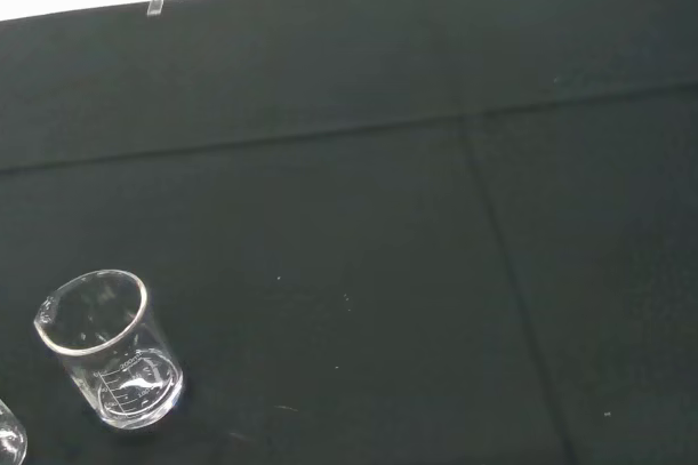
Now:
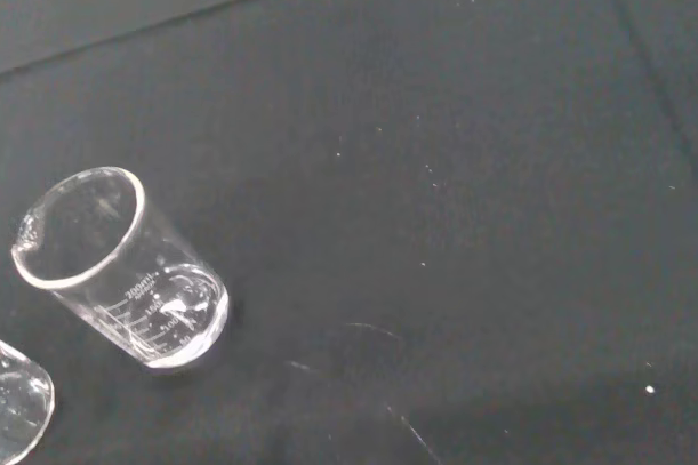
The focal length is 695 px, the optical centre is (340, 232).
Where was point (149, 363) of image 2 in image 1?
[115, 424]
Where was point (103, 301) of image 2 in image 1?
[101, 369]
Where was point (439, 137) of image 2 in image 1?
[354, 273]
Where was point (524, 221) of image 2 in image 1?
[410, 342]
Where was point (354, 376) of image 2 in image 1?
[278, 445]
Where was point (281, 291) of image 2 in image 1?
[225, 377]
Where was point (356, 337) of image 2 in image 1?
[282, 416]
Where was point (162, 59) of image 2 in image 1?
[137, 180]
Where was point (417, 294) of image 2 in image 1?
[330, 388]
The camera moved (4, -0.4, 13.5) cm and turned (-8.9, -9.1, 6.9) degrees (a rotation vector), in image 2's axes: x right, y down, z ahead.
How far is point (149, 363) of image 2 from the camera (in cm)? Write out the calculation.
Same point in image 1: (115, 424)
Lens distortion: small
Corrected for the turn = (115, 424) rotated by (8.9, 9.1, -6.9) degrees = (253, 325)
Disparity in x = 253 - 149 = 104 px
Pixels from centre = 253 - 340 = -87 px
Depth = (focal length * move right - pixels from centre * move ahead) / disparity = (695 * 4 - (-87) * 13.5) / 104 = (2780 - (-1174.5)) / 104 = 3954.5 / 104 = 38.0 cm
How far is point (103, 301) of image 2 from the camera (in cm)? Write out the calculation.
Same point in image 1: (101, 369)
Lens distortion: small
Corrected for the turn = (101, 369) rotated by (8.9, 9.1, -6.9) degrees = (233, 276)
Disparity in x = 233 - 103 = 130 px
Pixels from centre = 233 - 340 = -107 px
Depth = (focal length * move right - pixels from centre * move ahead) / disparity = (695 * 4 - (-107) * 13.5) / 130 = (2780 - (-1444.5)) / 130 = 4224.5 / 130 = 32.5 cm
